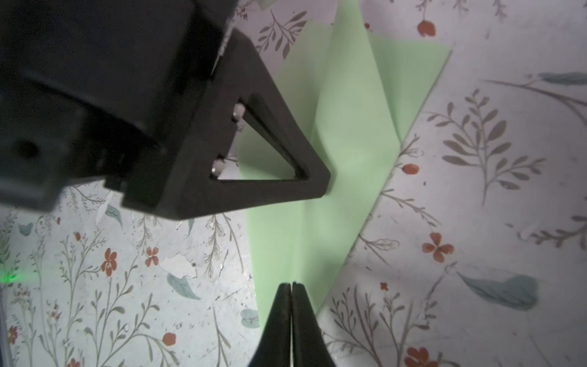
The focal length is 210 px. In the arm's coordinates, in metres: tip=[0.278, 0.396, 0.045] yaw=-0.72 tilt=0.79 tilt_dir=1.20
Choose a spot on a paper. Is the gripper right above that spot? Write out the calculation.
Paper: at (353, 87)
Where the gripper would land: (304, 284)
Error right in the image ≈ 0.036 m
Error up in the image ≈ 0.102 m
Image right, in the arm's axes = (cos(yaw), sin(yaw)) = (cos(-0.72), sin(-0.72)) = (0.752, -0.659)
Image up, in the arm's axes = (-sin(yaw), cos(yaw)) = (0.659, 0.752)
Move = error right · image right + error up · image up = 0.036 · (0.752, -0.659) + 0.102 · (0.659, 0.752) = (0.094, 0.053) m
Goal = tip + move = (0.278, 0.396) + (0.094, 0.053) = (0.372, 0.449) m
Distance to move = √(0.094² + 0.053²) = 0.108 m
Lined up (within 0.02 m)? 0.108 ≥ 0.02, so no
